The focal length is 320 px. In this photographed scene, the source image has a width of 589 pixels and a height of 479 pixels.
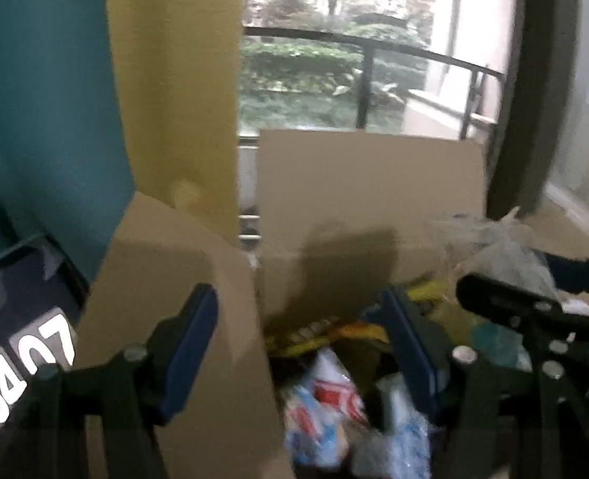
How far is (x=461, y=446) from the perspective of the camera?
0.048 meters

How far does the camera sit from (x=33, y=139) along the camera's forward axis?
146 mm

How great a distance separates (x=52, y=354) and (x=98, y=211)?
128 mm

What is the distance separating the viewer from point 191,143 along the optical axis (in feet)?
0.634

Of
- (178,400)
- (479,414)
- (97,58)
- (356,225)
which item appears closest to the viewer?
(479,414)

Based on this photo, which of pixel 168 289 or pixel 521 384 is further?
pixel 168 289

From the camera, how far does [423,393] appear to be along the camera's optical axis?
0.073 metres

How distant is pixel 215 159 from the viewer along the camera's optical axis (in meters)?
0.206

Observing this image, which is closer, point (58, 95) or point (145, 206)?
point (58, 95)

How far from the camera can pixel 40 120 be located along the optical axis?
0.138 metres

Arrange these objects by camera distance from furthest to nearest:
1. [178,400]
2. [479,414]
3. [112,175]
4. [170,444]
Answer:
1. [112,175]
2. [170,444]
3. [178,400]
4. [479,414]

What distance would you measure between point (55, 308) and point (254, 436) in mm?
191

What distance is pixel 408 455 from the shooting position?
5.79 inches

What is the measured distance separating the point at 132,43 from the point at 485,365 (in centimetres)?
20.3

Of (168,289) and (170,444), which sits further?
(168,289)

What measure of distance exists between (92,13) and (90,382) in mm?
167

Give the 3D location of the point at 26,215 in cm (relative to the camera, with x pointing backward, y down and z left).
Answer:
(-18.5, -1.3, 20.7)

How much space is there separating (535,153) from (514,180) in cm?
4.8

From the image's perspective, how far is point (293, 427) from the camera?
7.09 inches

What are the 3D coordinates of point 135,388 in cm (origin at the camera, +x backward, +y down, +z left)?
(-6.6, 3.7, 3.9)

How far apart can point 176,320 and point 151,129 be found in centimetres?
13.6

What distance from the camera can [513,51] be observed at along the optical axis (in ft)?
0.919

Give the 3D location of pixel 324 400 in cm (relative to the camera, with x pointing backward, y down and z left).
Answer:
(-19.6, 10.8, -2.0)
